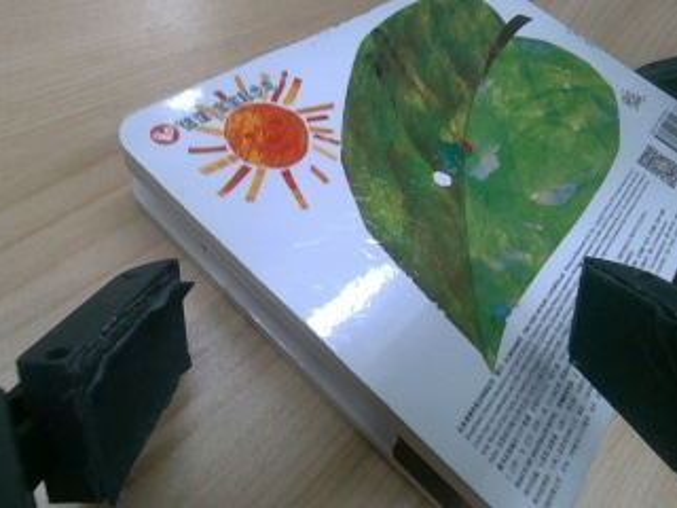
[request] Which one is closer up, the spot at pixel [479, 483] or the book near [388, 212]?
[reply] The spot at pixel [479, 483].
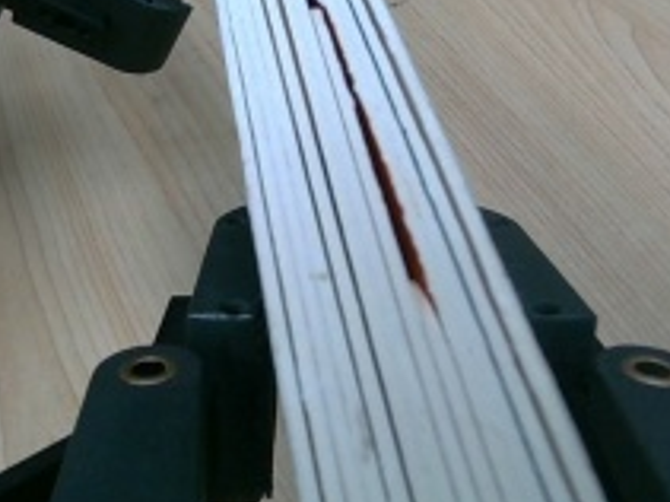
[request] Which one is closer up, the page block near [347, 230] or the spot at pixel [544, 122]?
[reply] The page block near [347, 230].
